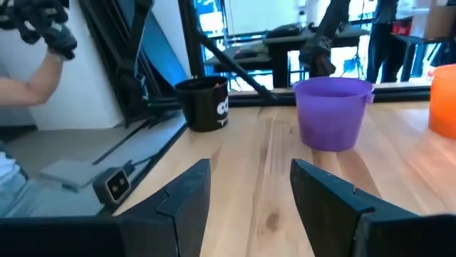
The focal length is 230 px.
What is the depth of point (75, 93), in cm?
284.2
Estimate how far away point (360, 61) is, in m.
3.173
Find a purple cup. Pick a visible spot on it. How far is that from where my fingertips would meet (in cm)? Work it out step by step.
Where the fingertips would meet: at (255, 168), depth: about 10.9 cm
Purple cup: at (333, 111), depth: about 40.5 cm
Ahead = object depth - fingertip depth = 40.5 - 10.9 = 29.6 cm
Right of the fingertips: about 16.6 cm
Down from the fingertips: about -5.0 cm
Straight-line distance = sqrt(ahead^2 + right^2 + down^2) = sqrt(29.6^2 + 16.6^2 + (-5.0)^2) = 34.3 cm
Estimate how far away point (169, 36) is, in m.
3.098
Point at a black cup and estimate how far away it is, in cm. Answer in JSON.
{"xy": [205, 103], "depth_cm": 56.0}
